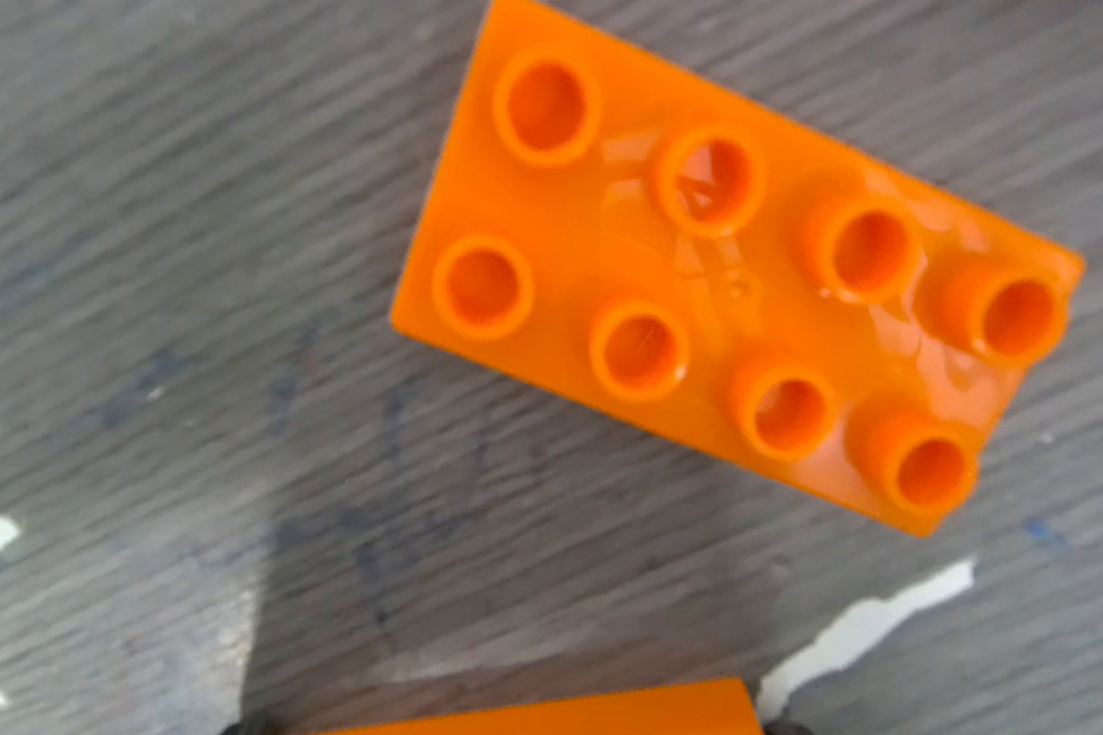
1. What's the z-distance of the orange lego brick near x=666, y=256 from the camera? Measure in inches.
2.6 inches, roughly.
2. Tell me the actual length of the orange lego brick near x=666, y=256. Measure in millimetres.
Looks like 59 millimetres.
